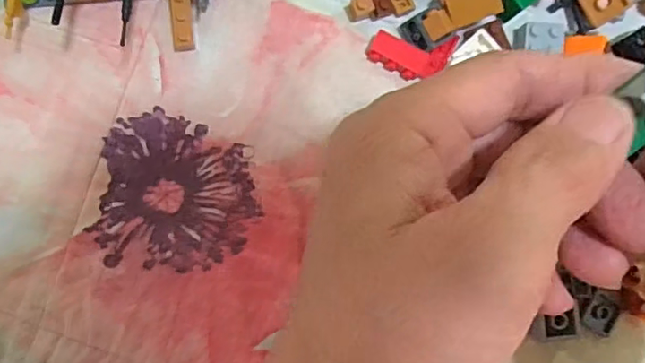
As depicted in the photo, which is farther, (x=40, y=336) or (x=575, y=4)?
(x=575, y=4)

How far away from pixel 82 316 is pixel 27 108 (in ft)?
0.302

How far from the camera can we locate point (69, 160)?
0.746ft

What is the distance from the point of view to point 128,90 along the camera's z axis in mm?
235

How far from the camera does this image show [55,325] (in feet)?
0.733

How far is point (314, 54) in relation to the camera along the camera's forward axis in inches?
9.64

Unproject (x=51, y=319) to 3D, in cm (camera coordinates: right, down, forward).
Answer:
(-11.4, 5.8, 22.3)

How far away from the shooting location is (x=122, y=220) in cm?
23.0

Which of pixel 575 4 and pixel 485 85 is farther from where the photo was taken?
pixel 575 4

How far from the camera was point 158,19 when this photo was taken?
0.785 ft

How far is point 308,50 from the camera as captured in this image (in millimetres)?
244

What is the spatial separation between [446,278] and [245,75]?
15.3 centimetres

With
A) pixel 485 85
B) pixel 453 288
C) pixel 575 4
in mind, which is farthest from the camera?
pixel 575 4

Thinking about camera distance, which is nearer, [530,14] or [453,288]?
[453,288]

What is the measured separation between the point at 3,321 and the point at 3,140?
76 mm

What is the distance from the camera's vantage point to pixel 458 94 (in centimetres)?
15.5

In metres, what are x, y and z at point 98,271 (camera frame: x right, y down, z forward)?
(-0.094, 0.038, 0.226)

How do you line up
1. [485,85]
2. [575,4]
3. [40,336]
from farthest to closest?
[575,4], [40,336], [485,85]

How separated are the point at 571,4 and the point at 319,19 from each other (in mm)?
108

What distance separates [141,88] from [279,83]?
5.9 cm

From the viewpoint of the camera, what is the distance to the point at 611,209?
167 mm

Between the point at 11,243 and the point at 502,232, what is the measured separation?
0.628ft

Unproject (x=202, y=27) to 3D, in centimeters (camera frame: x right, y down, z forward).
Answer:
(-5.3, -6.7, 24.3)
